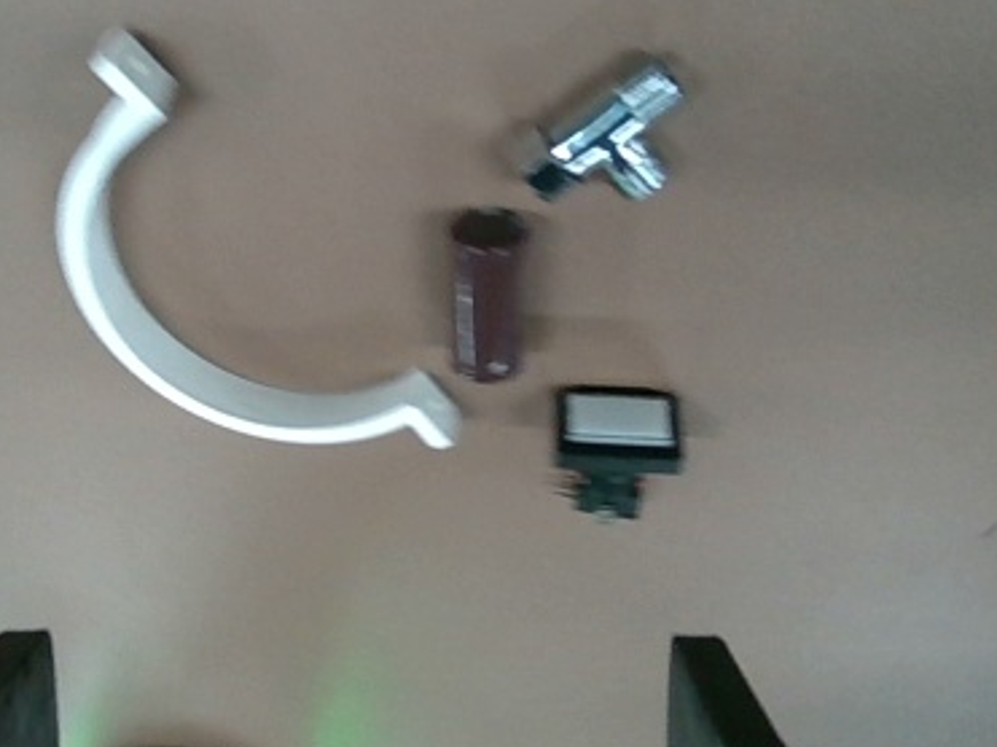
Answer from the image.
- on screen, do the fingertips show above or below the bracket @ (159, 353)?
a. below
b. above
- a. below
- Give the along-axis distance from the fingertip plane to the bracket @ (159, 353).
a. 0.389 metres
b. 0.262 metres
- b. 0.262 metres
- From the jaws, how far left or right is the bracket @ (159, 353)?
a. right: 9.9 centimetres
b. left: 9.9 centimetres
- b. left: 9.9 centimetres
